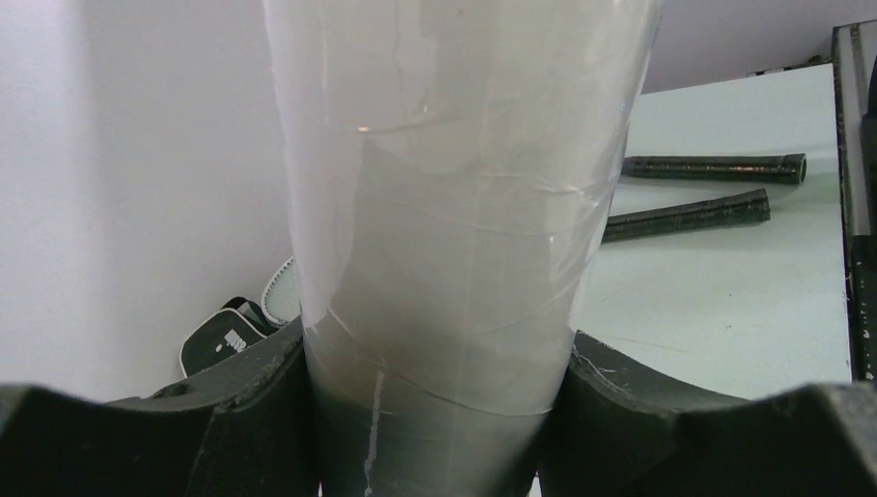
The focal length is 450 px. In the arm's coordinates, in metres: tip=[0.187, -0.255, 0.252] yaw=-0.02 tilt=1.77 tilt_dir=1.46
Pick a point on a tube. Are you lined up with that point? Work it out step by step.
Tube: at (455, 100)
Spot straight below the gripper: below the image
Gap right in the image ≈ 0.040 m
Gap up in the image ≈ -0.055 m (measured parallel to the ground, though from here the point appears above the landing spot)
Image right, in the arm's axes = (cos(yaw), sin(yaw)) = (cos(-0.02), sin(-0.02)) = (1.000, -0.020)
Image up, in the arm's axes = (-sin(yaw), cos(yaw)) = (0.020, 1.000)
Move = gap right × image right + gap up × image up = 0.040 × (1.000, -0.020) + (-0.055) × (0.020, 1.000) = (0.039, -0.056) m
New position = tip + move = (0.187, -0.255) + (0.039, -0.056) = (0.226, -0.311) m
Distance to move = √(0.039² + (-0.056)²) = 0.068 m
Lined up (within 0.02 m)? 0.068 ≥ 0.02, so no
